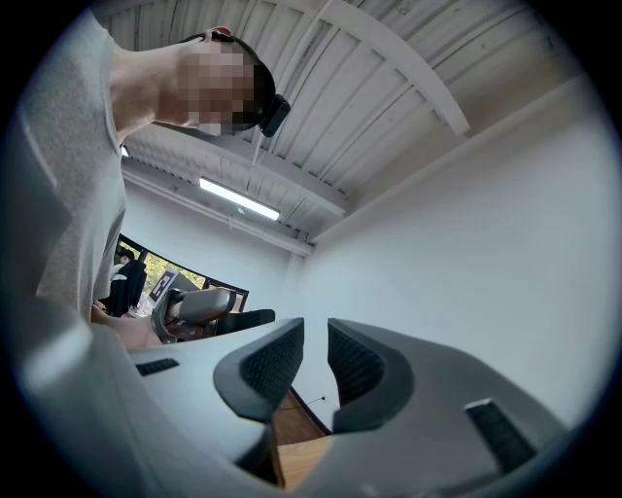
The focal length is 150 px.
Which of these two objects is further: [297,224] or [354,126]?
[297,224]

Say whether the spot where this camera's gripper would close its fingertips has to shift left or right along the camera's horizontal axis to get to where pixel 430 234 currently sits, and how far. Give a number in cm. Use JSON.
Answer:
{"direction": "right", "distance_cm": 94.1}

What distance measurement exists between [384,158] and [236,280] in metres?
3.290

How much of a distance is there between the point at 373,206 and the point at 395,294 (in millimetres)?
1065

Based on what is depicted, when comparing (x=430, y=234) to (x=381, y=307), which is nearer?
(x=430, y=234)

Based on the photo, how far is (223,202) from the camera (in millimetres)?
2704

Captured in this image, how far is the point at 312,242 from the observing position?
2.993 m

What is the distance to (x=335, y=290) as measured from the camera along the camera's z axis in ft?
6.112

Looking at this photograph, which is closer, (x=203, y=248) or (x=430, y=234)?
(x=430, y=234)

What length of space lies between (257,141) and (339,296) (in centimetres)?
225.6

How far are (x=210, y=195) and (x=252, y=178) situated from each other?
4.164ft

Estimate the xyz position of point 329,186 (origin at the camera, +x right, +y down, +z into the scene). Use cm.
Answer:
(24.6, -85.9, 198.9)

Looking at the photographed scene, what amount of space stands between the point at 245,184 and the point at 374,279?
2458 millimetres

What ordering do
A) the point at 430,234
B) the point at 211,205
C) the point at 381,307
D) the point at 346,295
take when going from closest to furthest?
the point at 430,234 → the point at 381,307 → the point at 346,295 → the point at 211,205

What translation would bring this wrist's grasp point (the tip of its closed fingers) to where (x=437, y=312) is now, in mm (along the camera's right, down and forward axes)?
(834, 385, 636)

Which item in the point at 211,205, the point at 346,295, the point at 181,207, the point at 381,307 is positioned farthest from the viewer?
the point at 181,207

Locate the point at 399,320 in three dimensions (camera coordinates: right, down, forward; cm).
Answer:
(68.1, 57.8, 97.3)

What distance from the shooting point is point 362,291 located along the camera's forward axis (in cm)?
144.9

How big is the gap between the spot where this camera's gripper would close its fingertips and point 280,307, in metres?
3.176

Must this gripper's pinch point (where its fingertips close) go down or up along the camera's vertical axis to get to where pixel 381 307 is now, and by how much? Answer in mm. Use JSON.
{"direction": "down", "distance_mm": 492}

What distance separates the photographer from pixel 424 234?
3.376 ft

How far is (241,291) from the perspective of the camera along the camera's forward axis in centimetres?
288.1

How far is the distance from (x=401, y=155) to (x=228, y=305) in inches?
74.09

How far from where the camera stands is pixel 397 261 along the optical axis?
1206 mm

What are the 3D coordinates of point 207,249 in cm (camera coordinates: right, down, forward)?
(-219.9, 6.2, 267.9)

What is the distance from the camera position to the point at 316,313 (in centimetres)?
204.8

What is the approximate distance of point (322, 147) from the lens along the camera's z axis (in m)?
1.497
